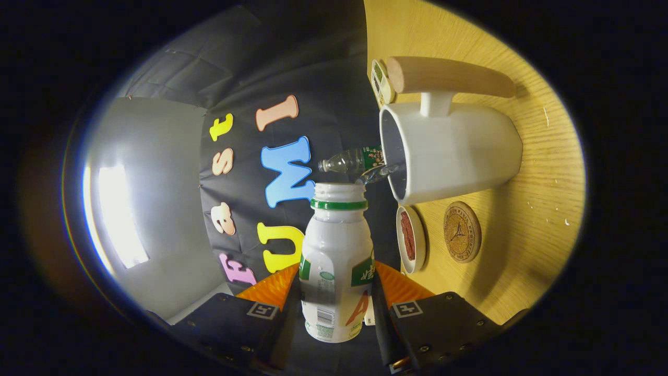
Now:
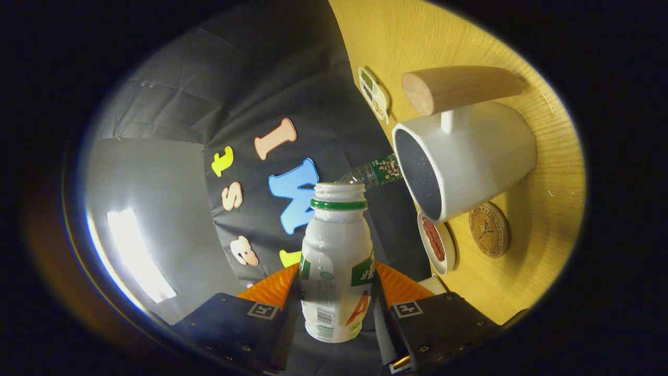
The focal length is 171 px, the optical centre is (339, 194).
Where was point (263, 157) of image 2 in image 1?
[261, 129]
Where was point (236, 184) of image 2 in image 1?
[229, 150]
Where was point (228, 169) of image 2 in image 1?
[224, 135]
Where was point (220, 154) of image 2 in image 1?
[220, 120]
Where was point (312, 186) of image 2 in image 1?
[303, 164]
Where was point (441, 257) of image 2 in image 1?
[411, 256]
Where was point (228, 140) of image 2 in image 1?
[231, 108]
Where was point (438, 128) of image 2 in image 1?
[417, 111]
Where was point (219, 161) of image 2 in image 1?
[218, 126]
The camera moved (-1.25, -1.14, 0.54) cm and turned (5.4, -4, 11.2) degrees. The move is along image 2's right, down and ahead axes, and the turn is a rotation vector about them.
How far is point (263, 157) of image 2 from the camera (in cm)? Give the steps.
Match in image 1: (261, 129)
Lens distortion: too large to triangulate
Estimated depth ≈ 81.4 cm
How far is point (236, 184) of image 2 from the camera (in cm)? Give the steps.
Match in image 1: (229, 150)
Lens distortion: too large to triangulate
Estimated depth ≈ 85.9 cm
